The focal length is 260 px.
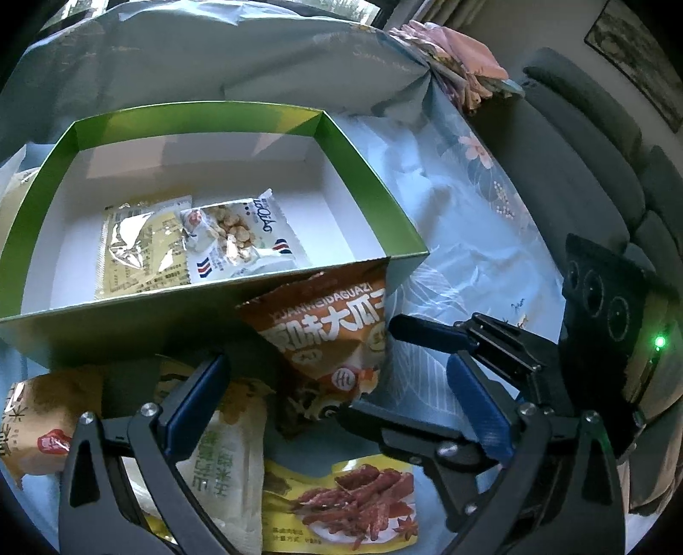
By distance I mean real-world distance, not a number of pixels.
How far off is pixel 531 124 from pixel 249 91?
805 mm

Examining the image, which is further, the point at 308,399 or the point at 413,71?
the point at 413,71

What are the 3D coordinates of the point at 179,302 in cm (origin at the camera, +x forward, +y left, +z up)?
(9.2, 6.7, -1.0)

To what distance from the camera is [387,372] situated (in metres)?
0.18

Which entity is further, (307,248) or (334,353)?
(307,248)

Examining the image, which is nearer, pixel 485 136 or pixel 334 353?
pixel 334 353

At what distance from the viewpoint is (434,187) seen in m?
0.35

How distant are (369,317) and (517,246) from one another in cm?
47.5

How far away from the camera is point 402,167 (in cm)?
36.7

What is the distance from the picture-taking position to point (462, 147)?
0.52m

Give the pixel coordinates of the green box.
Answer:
(51,239)

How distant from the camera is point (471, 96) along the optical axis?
1.851 ft

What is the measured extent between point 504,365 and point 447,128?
59.9cm

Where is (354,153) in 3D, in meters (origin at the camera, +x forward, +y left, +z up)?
(0.203, -0.010, 0.107)

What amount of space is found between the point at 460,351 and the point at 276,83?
47.8 centimetres

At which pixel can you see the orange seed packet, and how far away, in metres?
(329, 329), 0.109 metres

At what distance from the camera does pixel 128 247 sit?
0.14 metres

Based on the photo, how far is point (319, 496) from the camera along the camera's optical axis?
0.10m

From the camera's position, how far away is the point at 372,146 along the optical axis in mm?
367
